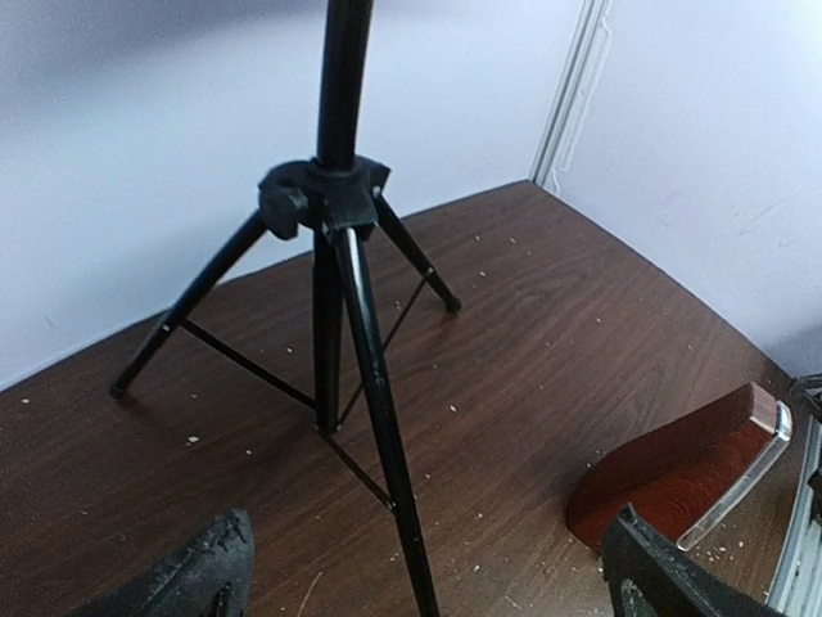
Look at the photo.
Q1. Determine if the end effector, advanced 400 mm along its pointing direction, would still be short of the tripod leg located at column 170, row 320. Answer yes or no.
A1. no

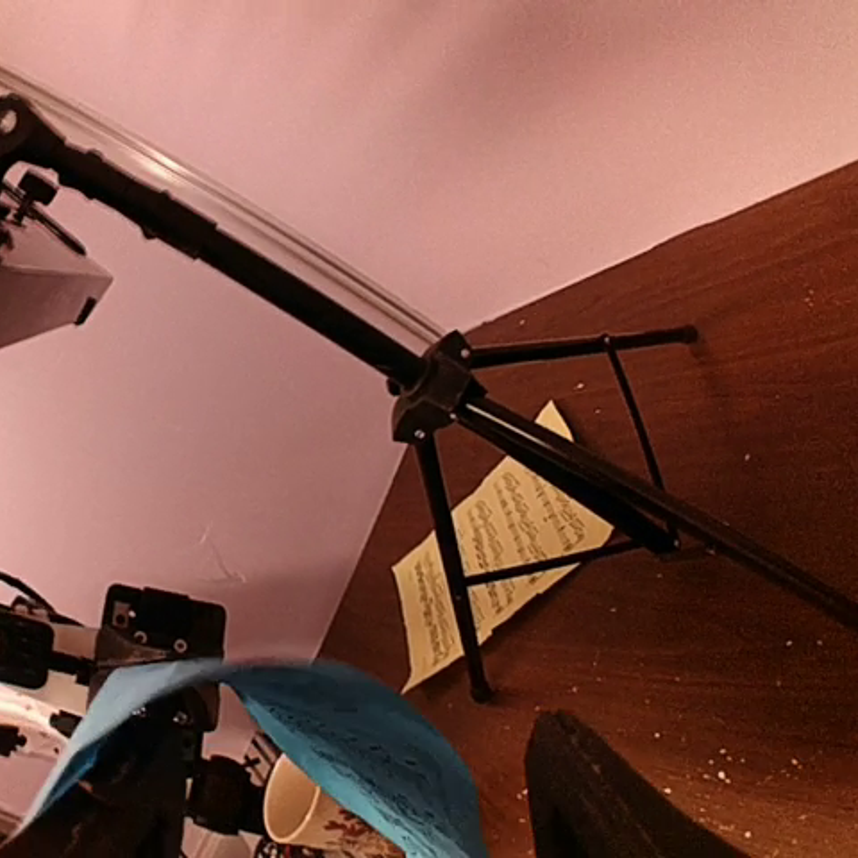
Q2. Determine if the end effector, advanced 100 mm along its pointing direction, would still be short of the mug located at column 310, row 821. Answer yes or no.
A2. yes

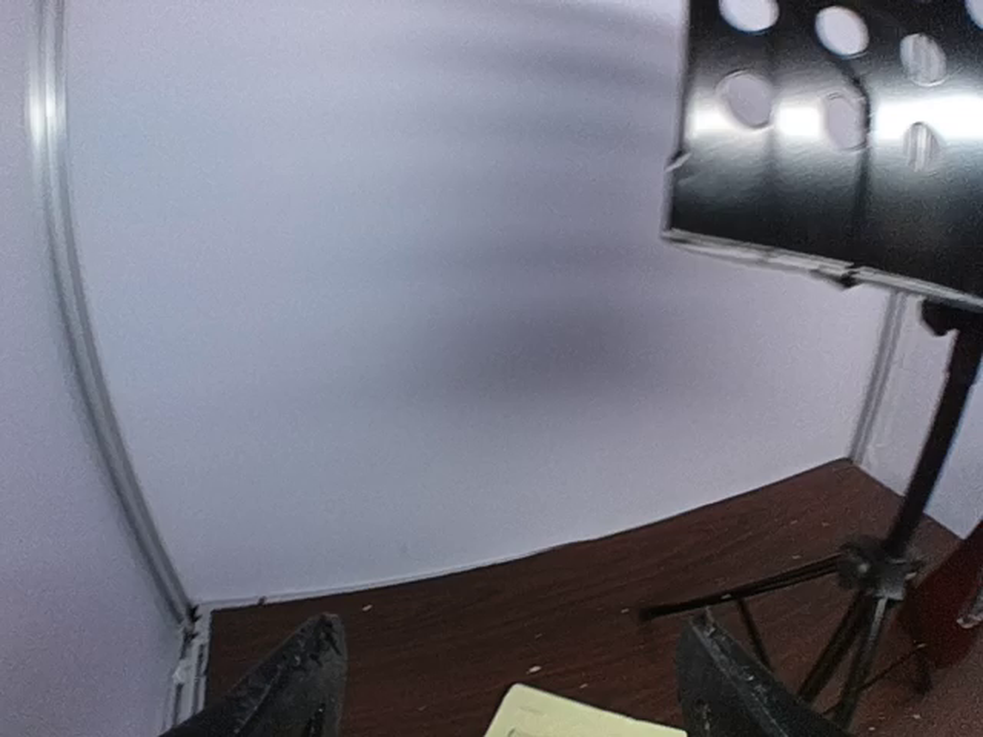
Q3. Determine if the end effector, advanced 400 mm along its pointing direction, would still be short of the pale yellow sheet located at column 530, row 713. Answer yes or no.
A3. no

